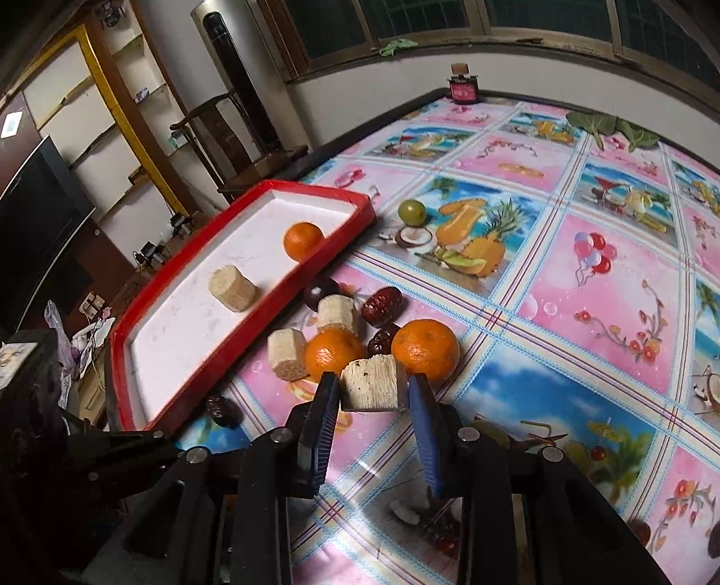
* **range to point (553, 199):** 0.22 meters
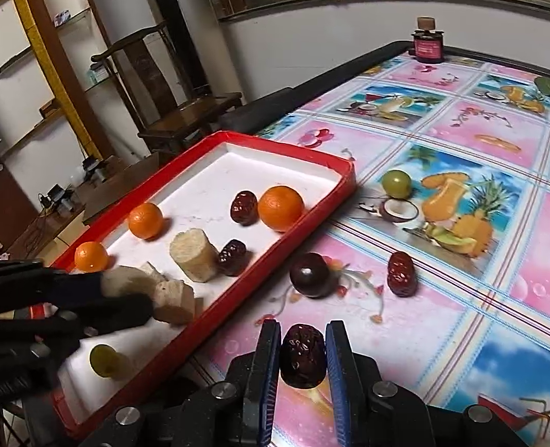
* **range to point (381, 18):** 1.17 meters
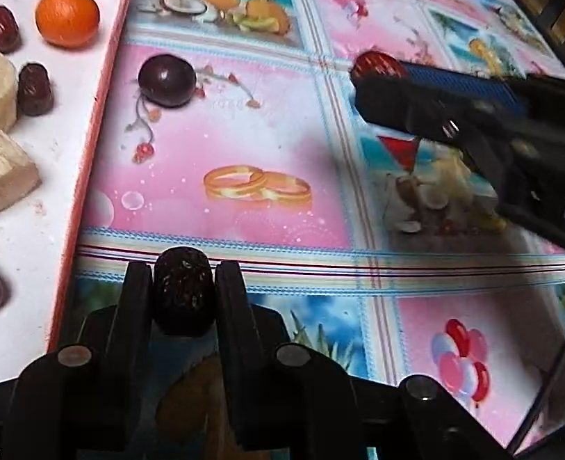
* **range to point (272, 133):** 0.23 meters
